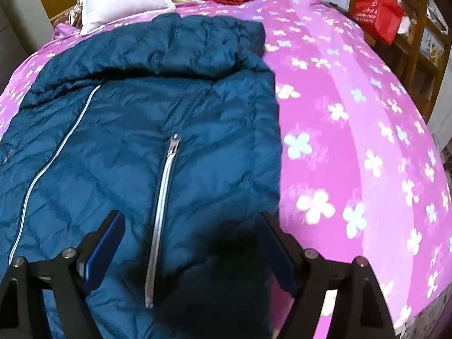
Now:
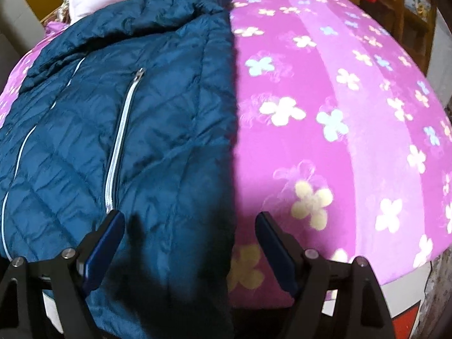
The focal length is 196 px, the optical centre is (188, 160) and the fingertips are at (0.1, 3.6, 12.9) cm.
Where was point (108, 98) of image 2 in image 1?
[138, 173]
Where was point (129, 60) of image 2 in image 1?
[158, 114]
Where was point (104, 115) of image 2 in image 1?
[134, 196]
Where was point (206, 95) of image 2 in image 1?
[255, 197]
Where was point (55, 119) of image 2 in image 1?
[69, 178]
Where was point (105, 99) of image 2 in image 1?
[134, 173]
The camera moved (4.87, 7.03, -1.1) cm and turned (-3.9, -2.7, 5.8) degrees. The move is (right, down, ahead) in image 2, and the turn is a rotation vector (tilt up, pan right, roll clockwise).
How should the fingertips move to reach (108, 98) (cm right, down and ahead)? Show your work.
Match in image 1: (138, 173)
Lens distortion: too large to triangulate
Estimated depth ≈ 19.1 cm
Right of the camera ≈ -8.6 cm
Down from the camera ≈ -6.7 cm
From the fingertips = (right, down, depth) - fingertips = (-8.6, -6.7, 19.1) - (0.1, 3.6, 12.9) = (-8.7, -10.3, 6.2) cm
Would closing now pinch that exact spot? no
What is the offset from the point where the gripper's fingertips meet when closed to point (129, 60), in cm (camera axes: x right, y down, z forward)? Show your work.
Match in image 1: (158, 114)
Lens distortion: too large to triangulate
Estimated depth ≈ 23.3 cm
Right of the camera ≈ -7.9 cm
Down from the camera ≈ -13.6 cm
From the fingertips = (right, down, depth) - fingertips = (-7.9, -13.6, 23.3) - (0.1, 3.6, 12.9) = (-8.0, -17.2, 10.4) cm
Would closing now pinch that exact spot? no
